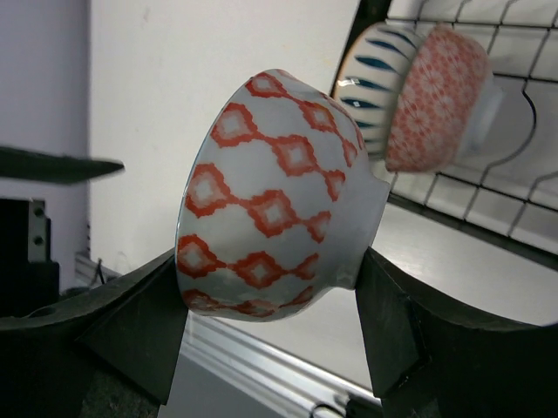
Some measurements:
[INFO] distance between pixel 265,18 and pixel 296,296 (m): 0.440
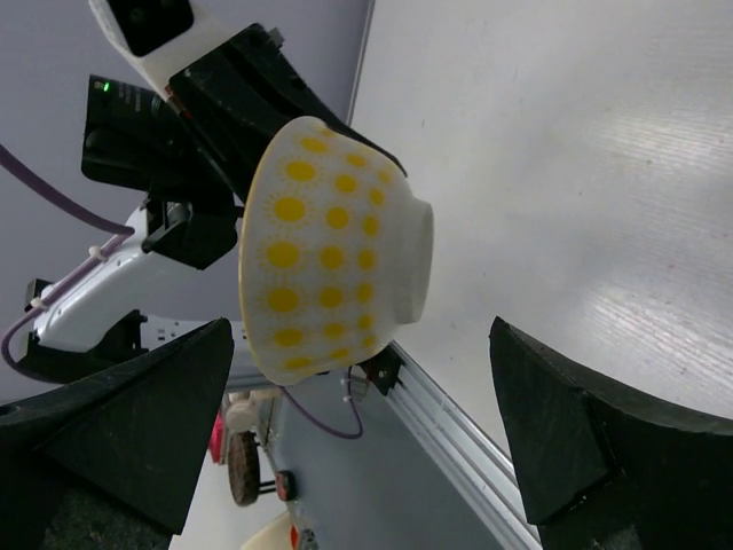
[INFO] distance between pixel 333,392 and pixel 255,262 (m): 0.732
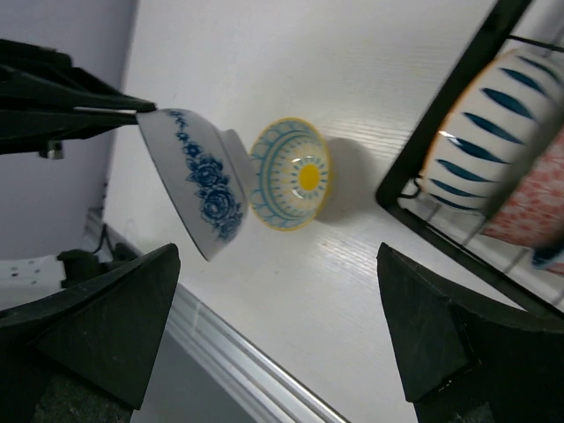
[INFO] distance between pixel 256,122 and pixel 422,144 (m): 0.267
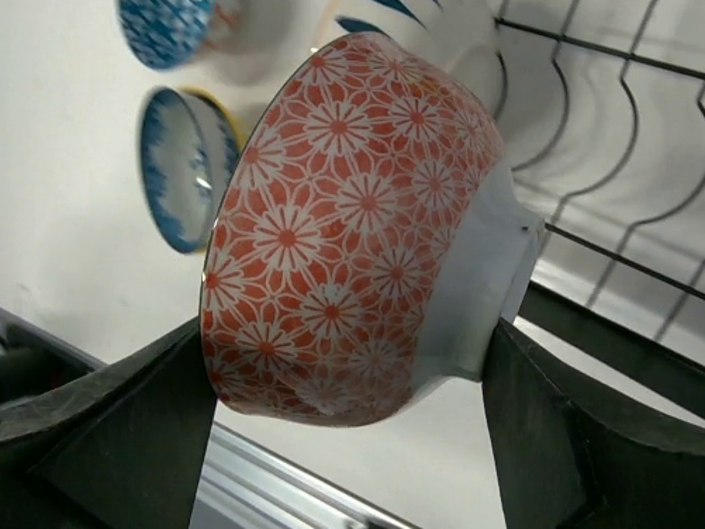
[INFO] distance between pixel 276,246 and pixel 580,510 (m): 0.071
